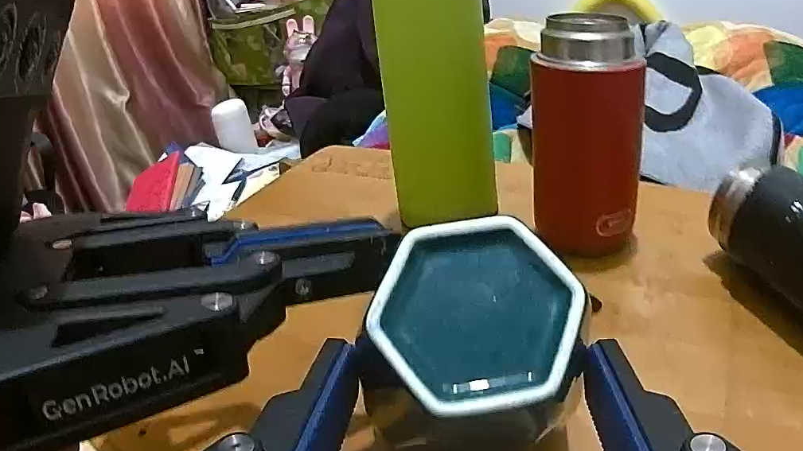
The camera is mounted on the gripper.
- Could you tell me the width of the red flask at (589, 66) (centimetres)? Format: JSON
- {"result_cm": 5.7}
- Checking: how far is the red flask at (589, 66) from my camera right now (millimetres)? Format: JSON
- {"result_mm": 220}
